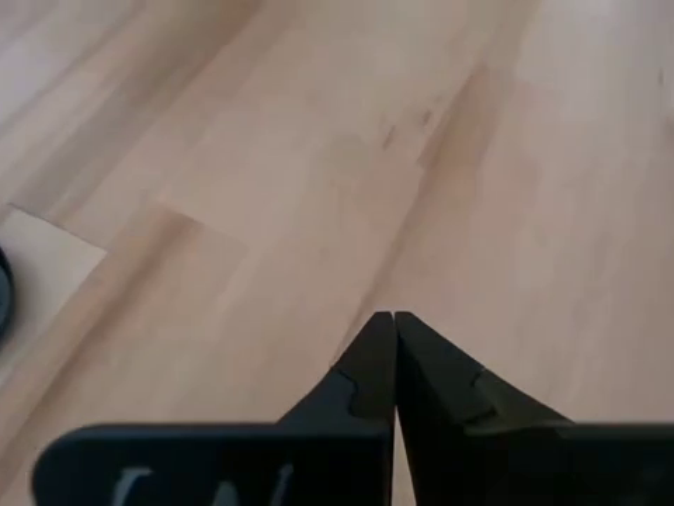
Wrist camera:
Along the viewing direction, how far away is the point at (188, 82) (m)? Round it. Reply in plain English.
The estimated depth of the point at (188, 82) from the camera is 0.21 m.
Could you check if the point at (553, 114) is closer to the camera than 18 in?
Yes.
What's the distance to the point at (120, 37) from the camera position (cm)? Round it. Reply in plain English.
Along the camera's viewing axis, the point at (120, 37) is 22 cm out.
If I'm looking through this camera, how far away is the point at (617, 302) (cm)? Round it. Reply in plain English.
The distance from the camera to the point at (617, 302) is 17 cm.
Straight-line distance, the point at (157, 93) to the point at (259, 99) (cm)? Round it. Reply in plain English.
The real-world distance between the point at (157, 93) and the point at (259, 99) is approximately 4 cm.
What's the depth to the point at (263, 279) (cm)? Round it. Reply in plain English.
The range from the camera to the point at (263, 279) is 17 cm.
